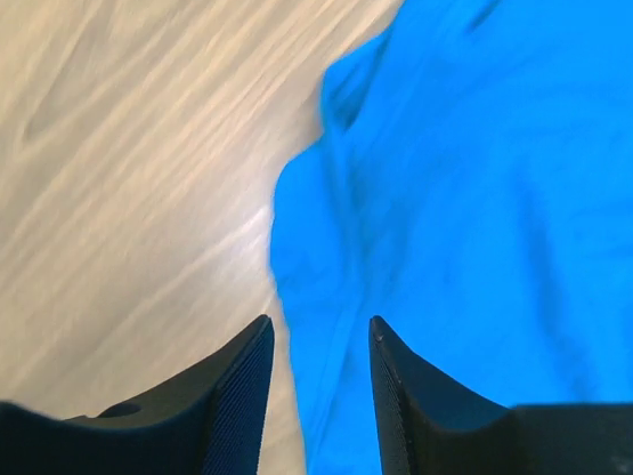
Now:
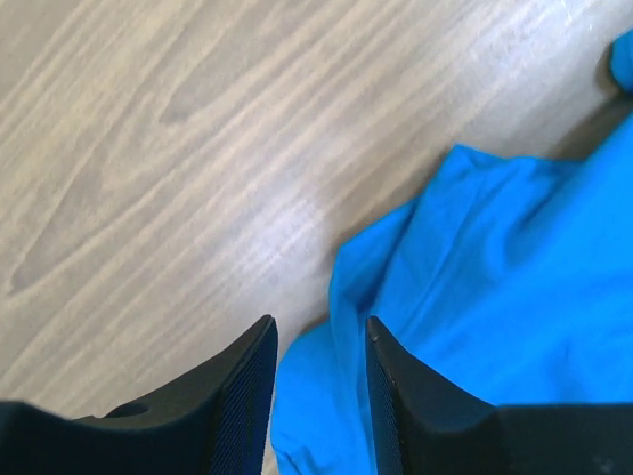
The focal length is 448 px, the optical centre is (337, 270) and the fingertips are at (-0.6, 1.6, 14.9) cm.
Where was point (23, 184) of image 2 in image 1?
[38, 32]
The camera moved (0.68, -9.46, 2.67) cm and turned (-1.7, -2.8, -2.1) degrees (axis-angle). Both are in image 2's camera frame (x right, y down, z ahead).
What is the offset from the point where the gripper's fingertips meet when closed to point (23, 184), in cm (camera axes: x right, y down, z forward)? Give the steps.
In image 1: (38, 32)
Lens distortion: small
With the camera's turn undone = (38, 32) rotated by (1.7, 2.8, 2.1) degrees = (73, 12)
Disparity in y = 12 - 184 = -172 px
Pixels from centre = 12 - 270 = -258 px
Depth = (focal length * move down - pixels from centre * move ahead) / disparity = (448 * (-9.46) - (-258) * 2.67) / (-172) = (-4238.08 - (-688.86)) / (-172) = -3549.22 / (-172) = 20.6 cm
Right of the camera ≈ -14.7 cm
Down from the camera ≈ -4.0 cm
Offset = (right, down, depth) - fingertips = (-14.7, -4.0, 20.6) - (-0.6, 1.6, 14.9) = (-14.1, -5.6, 5.7) cm
Would the fingertips close on that exact spot? no
